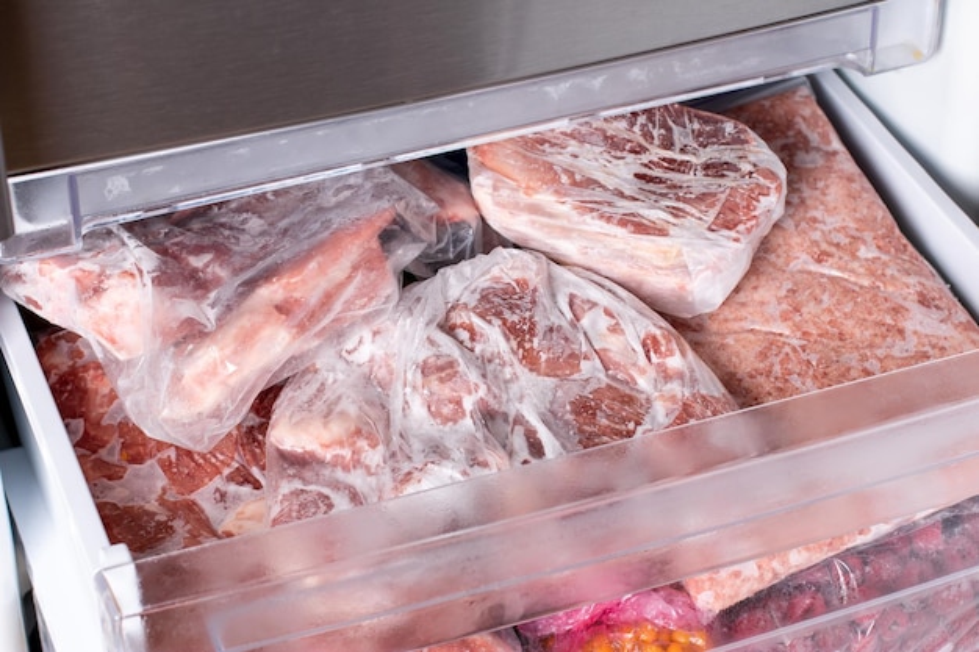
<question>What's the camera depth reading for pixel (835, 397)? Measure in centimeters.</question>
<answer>Roughly 95.3 cm</answer>
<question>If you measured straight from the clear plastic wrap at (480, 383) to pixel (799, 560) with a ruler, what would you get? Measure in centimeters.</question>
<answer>Roughly 17.7 cm</answer>
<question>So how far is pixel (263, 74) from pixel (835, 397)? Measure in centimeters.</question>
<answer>Roughly 30.8 cm</answer>
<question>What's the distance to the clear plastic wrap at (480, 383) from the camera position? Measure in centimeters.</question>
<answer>Roughly 99.3 cm</answer>
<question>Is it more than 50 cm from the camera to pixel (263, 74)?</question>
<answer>Yes</answer>
